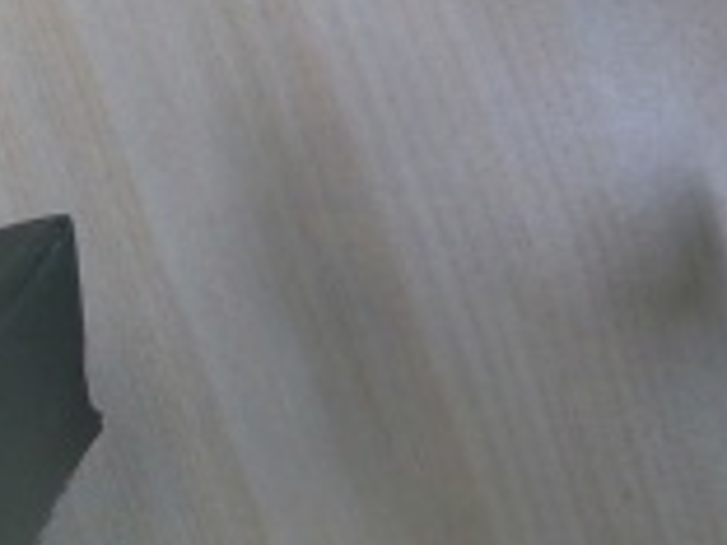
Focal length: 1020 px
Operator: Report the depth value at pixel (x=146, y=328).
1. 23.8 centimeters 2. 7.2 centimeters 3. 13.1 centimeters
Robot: 3
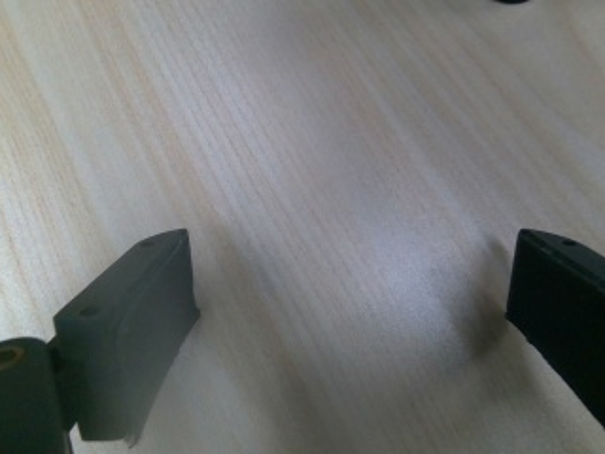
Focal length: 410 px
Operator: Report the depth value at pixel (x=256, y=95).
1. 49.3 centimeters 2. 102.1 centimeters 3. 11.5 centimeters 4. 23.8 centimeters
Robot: 3
